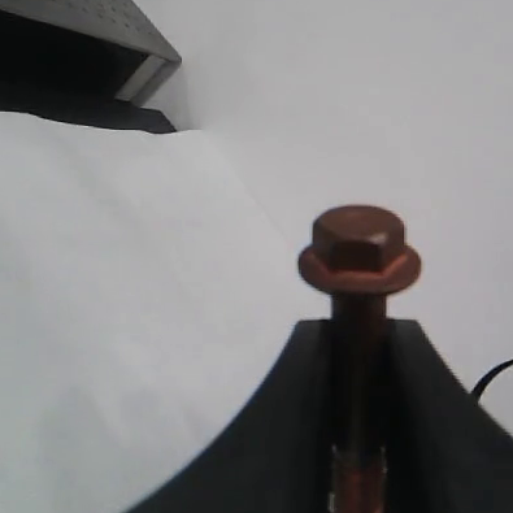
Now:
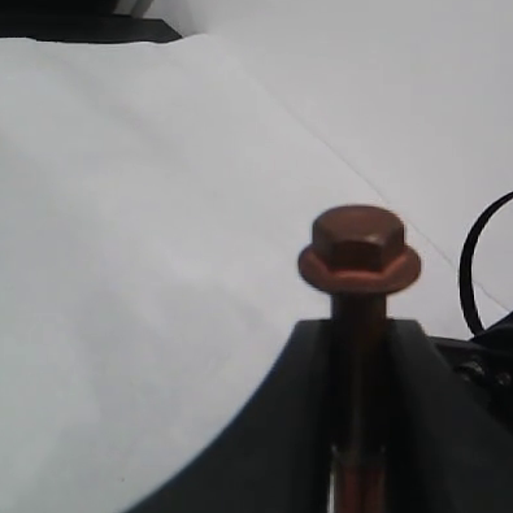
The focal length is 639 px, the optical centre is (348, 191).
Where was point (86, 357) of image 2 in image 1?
[32, 446]
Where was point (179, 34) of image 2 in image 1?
[175, 128]
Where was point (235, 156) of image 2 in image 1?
[210, 253]
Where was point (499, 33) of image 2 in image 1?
[476, 172]
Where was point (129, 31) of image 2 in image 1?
[128, 119]
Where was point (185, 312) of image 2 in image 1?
[137, 409]
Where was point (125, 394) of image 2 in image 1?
[64, 490]
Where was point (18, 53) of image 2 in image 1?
[21, 129]
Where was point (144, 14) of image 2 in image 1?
[144, 104]
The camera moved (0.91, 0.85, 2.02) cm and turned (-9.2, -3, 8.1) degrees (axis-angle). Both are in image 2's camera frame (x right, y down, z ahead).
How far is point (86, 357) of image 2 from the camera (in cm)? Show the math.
In image 1: (32, 446)
Lens distortion: small
Without the rotation = (32, 446) rotated by (9.2, 3, -8.1) degrees = (117, 365)
Shift in x = 117 - 86 = 31 px
Pixels from centre = 117 - 348 = -231 px
Depth = (focal length * move right - pixels from centre * move ahead) / shift = (639 * 0.91 - (-231) * 2.02) / 31 = (581.49 - (-466.62)) / 31 = 1048.11 / 31 = 33.8 cm
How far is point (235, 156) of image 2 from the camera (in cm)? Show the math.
In image 1: (210, 253)
Lens distortion: small
Without the rotation = (210, 253) rotated by (9.2, 3, -8.1) degrees = (248, 167)
Shift in x = 248 - 235 = 13 px
Pixels from centre = 248 - 348 = -100 px
Depth = (focal length * move right - pixels from centre * move ahead) / shift = (639 * 0.91 - (-100) * 2.02) / 13 = (581.49 - (-202)) / 13 = 783.49 / 13 = 60.3 cm
